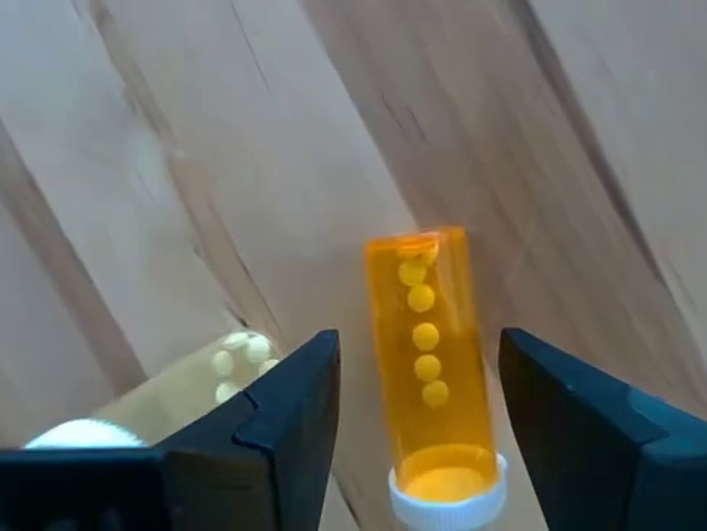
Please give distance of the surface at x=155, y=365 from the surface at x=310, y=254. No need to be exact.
58mm

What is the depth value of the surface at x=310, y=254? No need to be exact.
124mm

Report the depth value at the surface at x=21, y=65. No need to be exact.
133mm

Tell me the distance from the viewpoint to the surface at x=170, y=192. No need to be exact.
130mm

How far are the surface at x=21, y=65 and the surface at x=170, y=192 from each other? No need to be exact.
53mm

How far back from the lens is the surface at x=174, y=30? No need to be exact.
121mm

